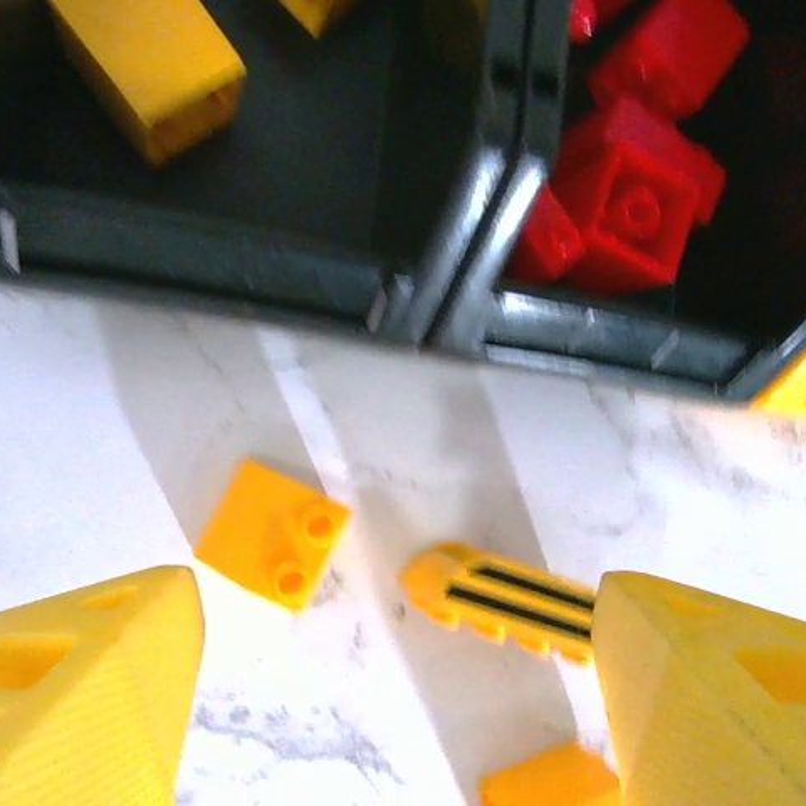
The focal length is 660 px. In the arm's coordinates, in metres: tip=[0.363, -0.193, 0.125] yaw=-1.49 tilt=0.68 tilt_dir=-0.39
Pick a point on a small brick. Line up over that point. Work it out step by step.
Small brick: pixel (272, 531)
Going straight down, the gripper lands at: (290, 534)
Error right in the image ≈ -0.003 m
Error up in the image ≈ 0.000 m
Image right, in the arm's axes = (cos(yaw), sin(yaw)) = (cos(-1.49), sin(-1.49)) = (0.081, -0.997)
Image up, in the arm's axes = (-sin(yaw), cos(yaw)) = (0.997, 0.081)
Move = error right · image right + error up · image up = -0.003 · (0.081, -0.997) + 0.000 · (0.997, 0.081) = (0.000, 0.003) m
New position = tip + move = (0.363, -0.193) + (0.000, 0.003) = (0.363, -0.190) m
Length of the move = √(0.000² + 0.003²) = 0.003 m
Lined up to begin with (within 0.02 m)? 0.003 < 0.02, so yes
